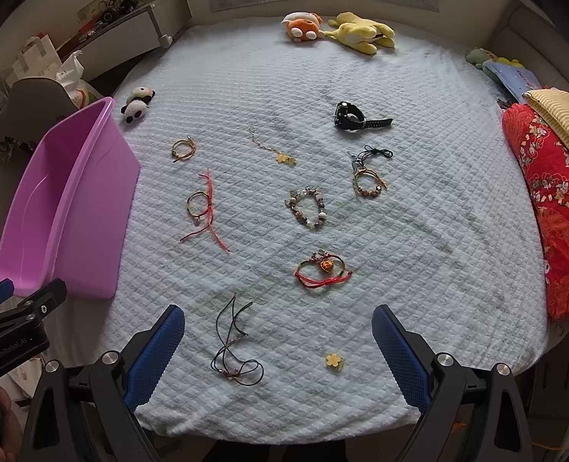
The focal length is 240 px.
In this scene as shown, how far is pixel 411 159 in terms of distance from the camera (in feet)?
1.38

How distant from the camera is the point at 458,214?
372mm

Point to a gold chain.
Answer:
(272,149)

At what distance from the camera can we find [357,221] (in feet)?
1.23

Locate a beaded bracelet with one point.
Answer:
(308, 208)

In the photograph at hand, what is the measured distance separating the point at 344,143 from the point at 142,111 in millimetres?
527

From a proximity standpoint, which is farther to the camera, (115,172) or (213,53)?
(213,53)

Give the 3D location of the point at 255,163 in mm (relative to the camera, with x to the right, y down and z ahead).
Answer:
(-53, -127, 429)

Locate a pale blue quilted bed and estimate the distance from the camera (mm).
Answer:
(411, 255), 345 mm

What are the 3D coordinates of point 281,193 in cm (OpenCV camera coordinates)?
(-0.6, -6.3, 39.8)

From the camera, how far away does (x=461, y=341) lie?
28.3 cm

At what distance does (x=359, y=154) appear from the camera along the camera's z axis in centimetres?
41.2

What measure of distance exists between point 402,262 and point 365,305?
0.09 meters

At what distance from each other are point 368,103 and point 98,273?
0.66 metres

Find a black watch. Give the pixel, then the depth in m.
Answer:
(354, 117), 0.468 m

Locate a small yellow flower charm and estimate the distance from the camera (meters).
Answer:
(334, 360), 0.290 meters

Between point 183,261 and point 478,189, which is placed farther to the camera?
point 478,189

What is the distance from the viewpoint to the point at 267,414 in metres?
0.26

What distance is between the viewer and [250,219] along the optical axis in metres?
0.38

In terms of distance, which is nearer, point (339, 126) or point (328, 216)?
point (328, 216)

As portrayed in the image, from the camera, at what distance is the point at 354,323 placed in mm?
312

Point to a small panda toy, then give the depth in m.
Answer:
(137, 103), 0.489 m

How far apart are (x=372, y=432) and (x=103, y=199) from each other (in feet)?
1.87
